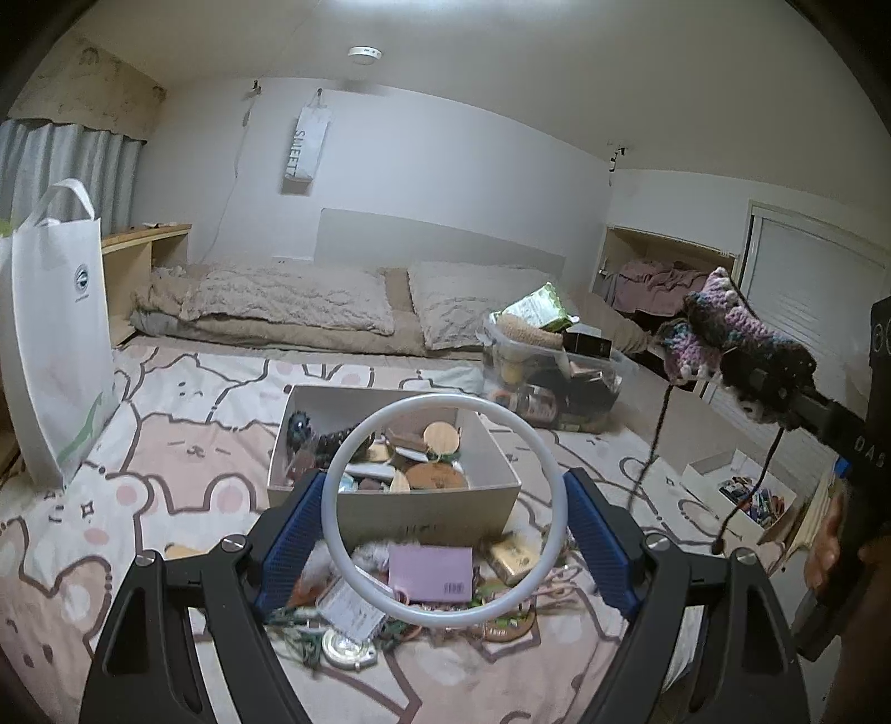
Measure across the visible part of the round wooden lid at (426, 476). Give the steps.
True size ~ 9.5 cm
Edges: (406, 477), (463, 475)
Size in the image = sqrt((463 - 406)**2 + (477 - 475)**2) = 57 px
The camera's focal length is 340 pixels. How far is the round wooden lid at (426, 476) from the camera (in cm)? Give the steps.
Distance = focal length * true size / size in the image = 340 * 9.5 / 57 = 56.7 cm
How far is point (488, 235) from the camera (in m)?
1.44
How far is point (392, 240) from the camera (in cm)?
131.6
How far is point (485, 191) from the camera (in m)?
1.34
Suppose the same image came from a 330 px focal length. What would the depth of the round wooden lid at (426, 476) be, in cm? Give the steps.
Distance = focal length * true size / size in the image = 330 * 9.5 / 57 = 55.0 cm
